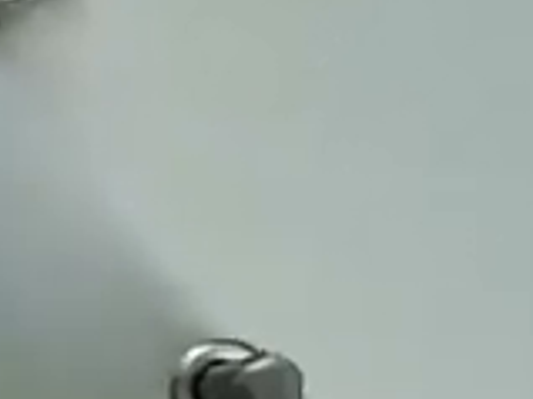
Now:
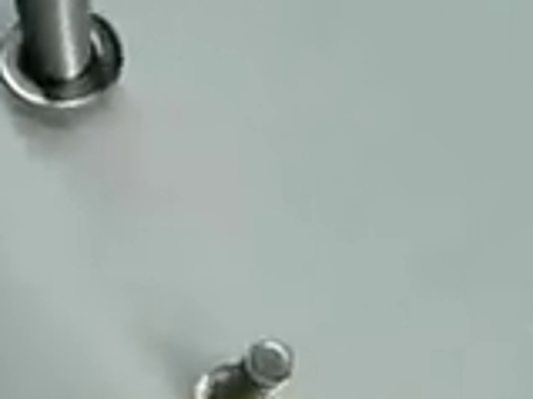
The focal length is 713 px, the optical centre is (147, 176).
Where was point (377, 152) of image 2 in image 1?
[400, 52]
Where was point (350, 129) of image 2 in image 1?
[367, 22]
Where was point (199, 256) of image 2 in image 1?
[175, 186]
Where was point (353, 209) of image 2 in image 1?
[372, 125]
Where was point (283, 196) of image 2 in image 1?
[283, 107]
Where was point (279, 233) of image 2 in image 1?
[278, 155]
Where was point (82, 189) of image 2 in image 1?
[27, 102]
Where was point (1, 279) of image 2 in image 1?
out of view
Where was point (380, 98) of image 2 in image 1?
out of view
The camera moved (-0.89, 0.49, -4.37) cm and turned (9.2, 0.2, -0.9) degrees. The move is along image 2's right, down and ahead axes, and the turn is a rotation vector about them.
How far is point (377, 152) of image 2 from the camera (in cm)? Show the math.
Match in image 1: (400, 52)
Lens distortion: too large to triangulate
Depth ≈ 21.3 cm
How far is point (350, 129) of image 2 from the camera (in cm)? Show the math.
Match in image 1: (367, 22)
Lens distortion: too large to triangulate
Depth ≈ 21.6 cm
